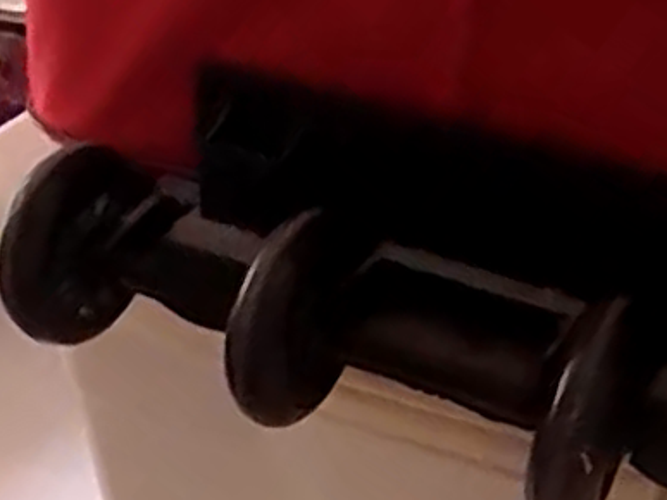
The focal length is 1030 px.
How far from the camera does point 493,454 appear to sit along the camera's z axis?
33.8cm

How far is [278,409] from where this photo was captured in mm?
313

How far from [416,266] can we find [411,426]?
0.06 metres

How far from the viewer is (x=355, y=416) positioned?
1.175 ft

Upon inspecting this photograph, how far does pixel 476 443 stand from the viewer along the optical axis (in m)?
0.34

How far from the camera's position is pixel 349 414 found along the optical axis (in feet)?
1.18

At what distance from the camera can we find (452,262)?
0.32m

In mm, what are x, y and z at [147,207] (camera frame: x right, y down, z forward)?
(-63, -13, 356)

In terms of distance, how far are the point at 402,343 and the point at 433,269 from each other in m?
0.03

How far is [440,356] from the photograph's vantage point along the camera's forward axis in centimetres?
31.4

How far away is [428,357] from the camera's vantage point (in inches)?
12.35

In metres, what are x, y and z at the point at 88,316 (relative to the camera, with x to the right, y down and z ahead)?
(-0.083, 0.023, 0.353)

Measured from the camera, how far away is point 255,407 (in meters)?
0.31

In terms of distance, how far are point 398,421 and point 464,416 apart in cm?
2.6

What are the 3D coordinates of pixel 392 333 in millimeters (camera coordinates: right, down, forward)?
(19, 27, 321)
